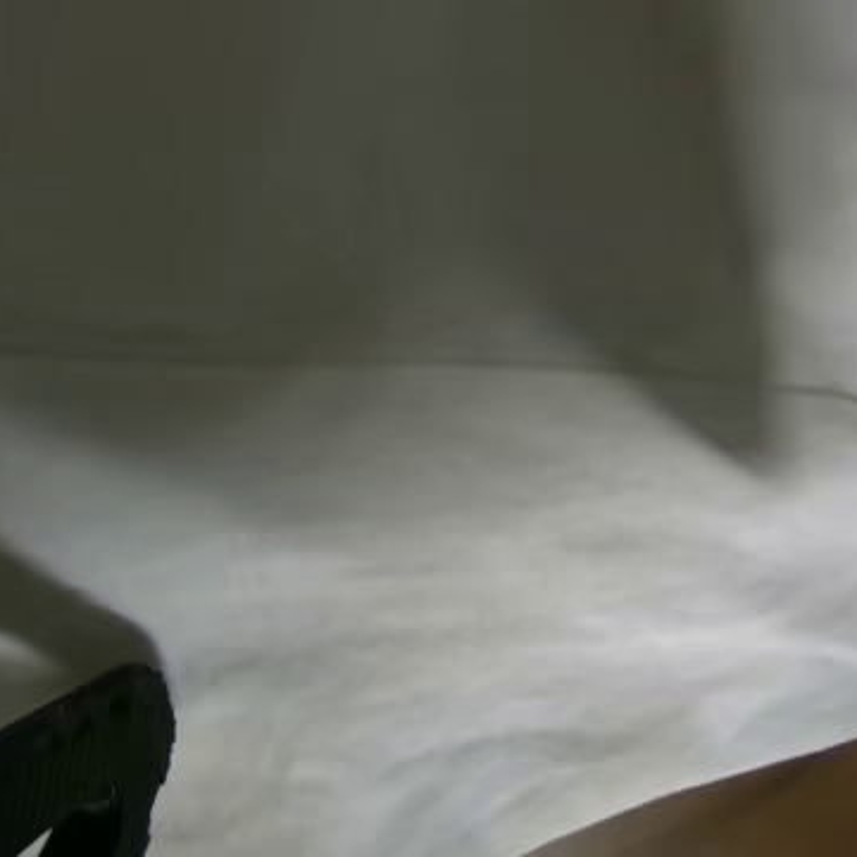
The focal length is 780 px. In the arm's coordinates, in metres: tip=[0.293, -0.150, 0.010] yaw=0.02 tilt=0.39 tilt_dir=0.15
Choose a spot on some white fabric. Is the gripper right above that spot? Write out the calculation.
White fabric: pixel (303, 296)
Going straight down, the gripper lands at: (475, 611)
Gap right in the image ≈ -0.019 m
Gap up in the image ≈ 0.047 m
Image right, in the arm's axes = (cos(yaw), sin(yaw)) = (cos(0.02), sin(0.02)) = (1.000, 0.020)
Image up, in the arm's axes = (-sin(yaw), cos(yaw)) = (-0.020, 1.000)
Move = gap right × image right + gap up × image up = -0.019 × (1.000, 0.020) + 0.047 × (-0.020, 1.000) = (-0.020, 0.047) m
Target = tip + move = (0.293, -0.150) + (-0.020, 0.047) = (0.273, -0.103) m
Distance to move = √((-0.020)² + 0.047²) = 0.051 m
Lined up (within 0.02 m)? 0.051 ≥ 0.02, so no
